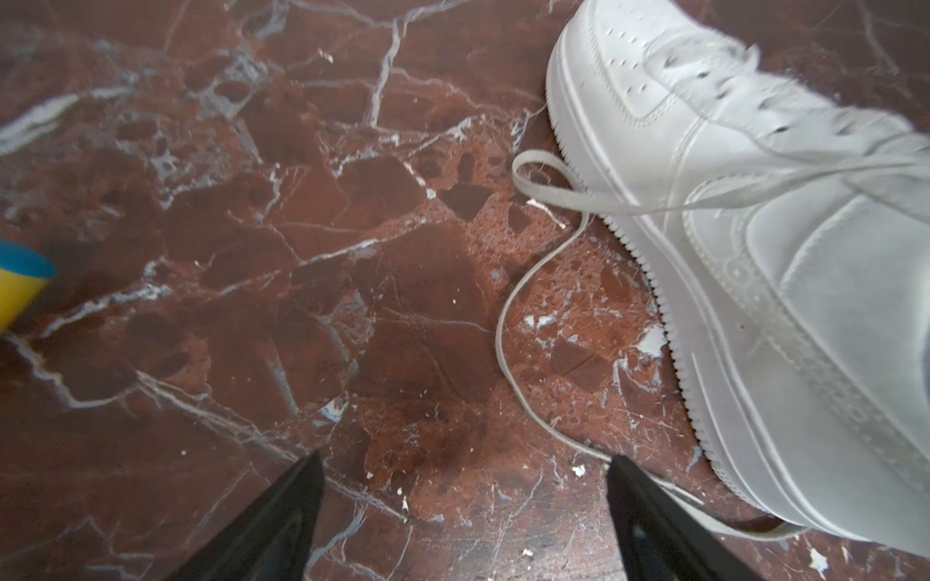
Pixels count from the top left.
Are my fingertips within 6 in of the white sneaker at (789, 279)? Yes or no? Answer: yes
